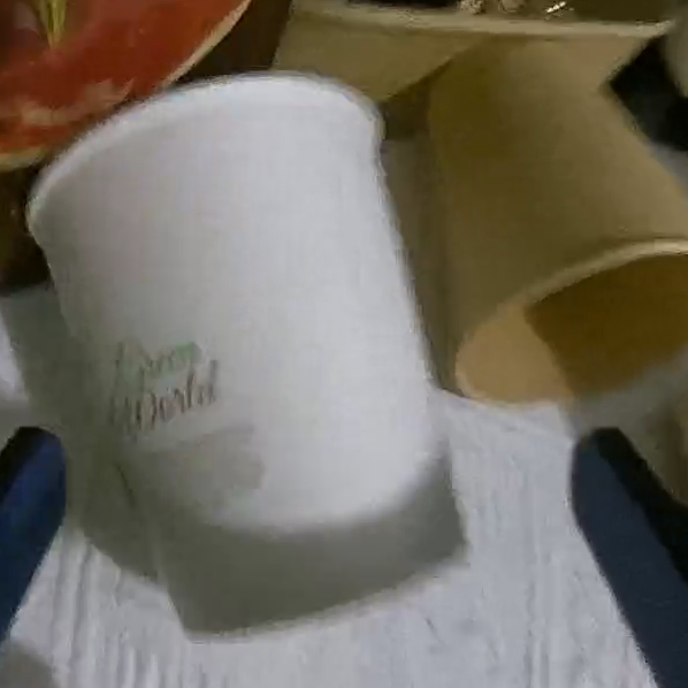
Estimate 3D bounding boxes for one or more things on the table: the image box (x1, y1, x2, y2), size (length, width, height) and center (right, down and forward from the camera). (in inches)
- white paper cup: [29, 74, 463, 632]; [3.3, 2.3, 2.7]; [-0.8, 0.3, 5.1] in

